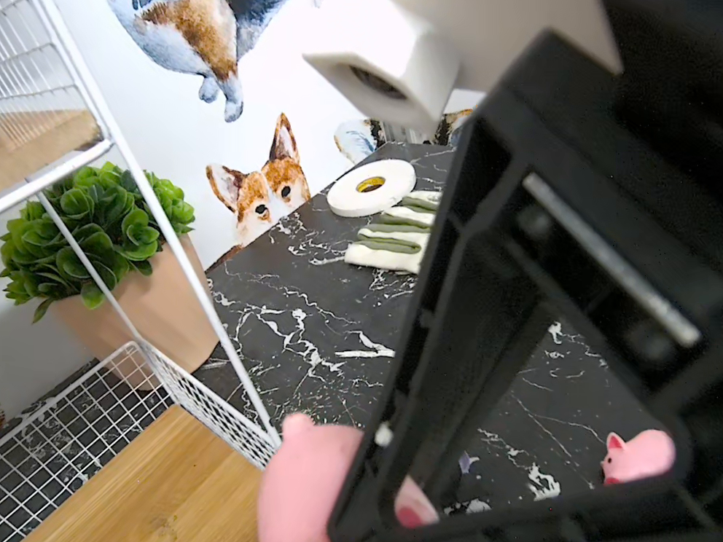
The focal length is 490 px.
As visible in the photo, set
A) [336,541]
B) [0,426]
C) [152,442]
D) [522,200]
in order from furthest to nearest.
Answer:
1. [0,426]
2. [152,442]
3. [336,541]
4. [522,200]

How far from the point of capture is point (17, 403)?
51.9 cm

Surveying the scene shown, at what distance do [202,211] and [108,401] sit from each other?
245mm

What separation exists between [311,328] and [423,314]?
41.2 cm

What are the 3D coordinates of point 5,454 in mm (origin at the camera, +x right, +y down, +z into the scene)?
(-337, 164, 455)

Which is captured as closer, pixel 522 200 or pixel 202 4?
pixel 522 200

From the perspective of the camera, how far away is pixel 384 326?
44.8 centimetres

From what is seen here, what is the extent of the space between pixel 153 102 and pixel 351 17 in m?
0.533

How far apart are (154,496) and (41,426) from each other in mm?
202

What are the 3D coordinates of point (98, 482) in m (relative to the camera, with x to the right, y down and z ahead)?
(-0.206, 0.156, 0.374)

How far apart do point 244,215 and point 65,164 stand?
0.501m

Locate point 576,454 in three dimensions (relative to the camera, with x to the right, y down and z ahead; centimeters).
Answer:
(13.6, 10.9, 29.8)

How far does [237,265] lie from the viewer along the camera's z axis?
61.5cm

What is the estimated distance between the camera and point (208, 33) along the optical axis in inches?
23.74

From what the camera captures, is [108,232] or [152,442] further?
[152,442]

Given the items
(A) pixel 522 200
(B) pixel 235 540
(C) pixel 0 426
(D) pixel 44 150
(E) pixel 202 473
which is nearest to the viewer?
(A) pixel 522 200

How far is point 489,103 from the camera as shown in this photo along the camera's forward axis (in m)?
0.064

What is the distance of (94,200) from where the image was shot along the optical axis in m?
0.372

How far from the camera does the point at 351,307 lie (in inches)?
19.11

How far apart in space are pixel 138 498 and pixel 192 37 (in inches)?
18.54

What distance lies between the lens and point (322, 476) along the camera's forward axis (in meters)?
0.093

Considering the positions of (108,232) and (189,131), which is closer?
(108,232)

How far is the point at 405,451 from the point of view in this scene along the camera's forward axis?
0.255 feet
